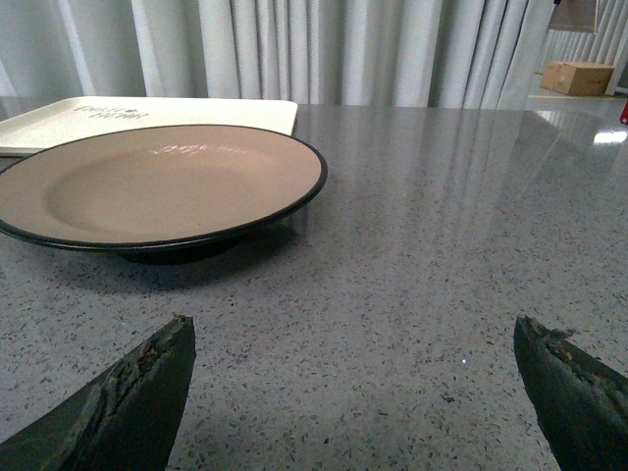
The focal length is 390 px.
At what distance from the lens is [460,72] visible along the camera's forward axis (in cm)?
67.7

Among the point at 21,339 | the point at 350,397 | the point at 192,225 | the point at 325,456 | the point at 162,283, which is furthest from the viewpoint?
the point at 192,225

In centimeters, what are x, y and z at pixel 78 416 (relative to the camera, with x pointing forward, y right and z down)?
(6.5, -4.0, 3.0)

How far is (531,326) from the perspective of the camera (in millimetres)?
93

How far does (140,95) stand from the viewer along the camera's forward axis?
73.4cm

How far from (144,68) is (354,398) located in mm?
702

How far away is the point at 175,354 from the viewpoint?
88mm

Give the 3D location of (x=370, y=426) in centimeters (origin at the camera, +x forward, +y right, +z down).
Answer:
(16.0, 2.3, 7.6)

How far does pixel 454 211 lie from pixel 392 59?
47.0cm

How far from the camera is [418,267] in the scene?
0.261 meters

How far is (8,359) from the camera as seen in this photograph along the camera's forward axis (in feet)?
0.611

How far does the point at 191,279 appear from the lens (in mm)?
244

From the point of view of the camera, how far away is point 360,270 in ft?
0.841

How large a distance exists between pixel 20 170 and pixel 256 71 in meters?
0.491

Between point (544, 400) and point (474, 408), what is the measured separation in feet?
0.294

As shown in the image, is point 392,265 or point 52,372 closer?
point 52,372

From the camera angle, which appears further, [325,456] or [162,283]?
[162,283]
